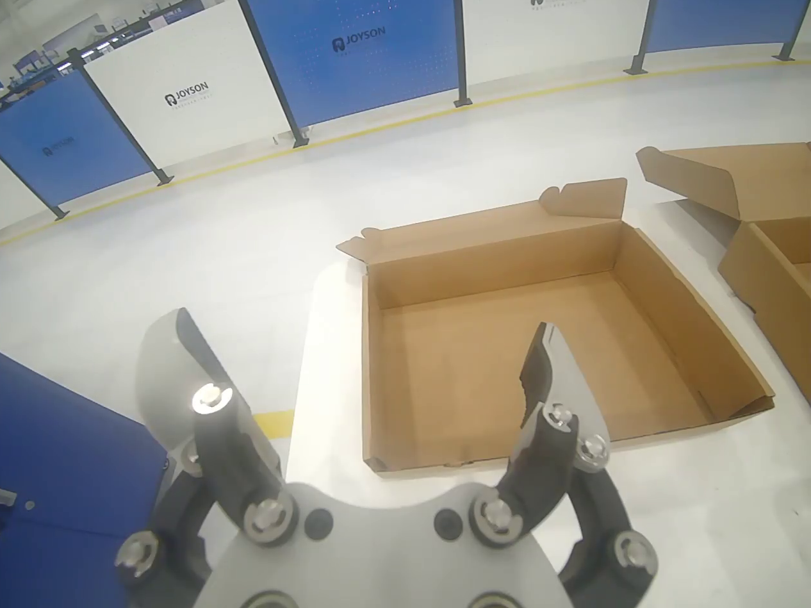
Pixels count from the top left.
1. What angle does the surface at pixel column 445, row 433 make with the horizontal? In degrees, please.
1
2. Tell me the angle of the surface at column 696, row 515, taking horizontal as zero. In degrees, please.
0
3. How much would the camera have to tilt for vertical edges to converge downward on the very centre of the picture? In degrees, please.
41
